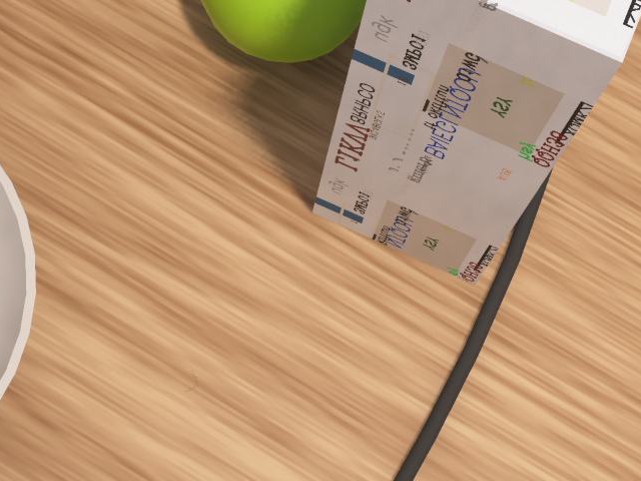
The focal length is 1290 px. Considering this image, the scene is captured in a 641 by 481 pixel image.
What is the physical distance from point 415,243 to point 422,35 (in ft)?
0.43

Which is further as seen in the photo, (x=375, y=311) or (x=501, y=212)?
(x=375, y=311)

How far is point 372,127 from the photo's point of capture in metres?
0.39

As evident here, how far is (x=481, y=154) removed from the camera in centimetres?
38.0

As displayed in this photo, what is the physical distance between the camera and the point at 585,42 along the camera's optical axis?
31.1 centimetres

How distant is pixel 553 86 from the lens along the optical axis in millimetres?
332

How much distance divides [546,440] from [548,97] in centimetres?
15.7

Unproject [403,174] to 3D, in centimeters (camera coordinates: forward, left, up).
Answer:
(41.3, -2.6, 2.1)

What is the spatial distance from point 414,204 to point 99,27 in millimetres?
146

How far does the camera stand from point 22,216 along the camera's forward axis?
42.5cm

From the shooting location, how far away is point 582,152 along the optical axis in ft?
1.61

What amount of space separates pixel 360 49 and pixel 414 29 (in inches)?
0.96

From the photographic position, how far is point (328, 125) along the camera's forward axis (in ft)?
1.59

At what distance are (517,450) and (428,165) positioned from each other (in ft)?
0.37

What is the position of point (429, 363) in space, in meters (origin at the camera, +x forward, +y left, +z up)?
(0.456, -0.038, -0.043)

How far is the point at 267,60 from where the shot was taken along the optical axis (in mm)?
471

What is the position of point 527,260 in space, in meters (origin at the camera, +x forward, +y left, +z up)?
(0.474, -0.076, -0.007)

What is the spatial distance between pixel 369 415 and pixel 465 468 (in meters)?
0.04

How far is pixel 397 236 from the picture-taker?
0.46 m
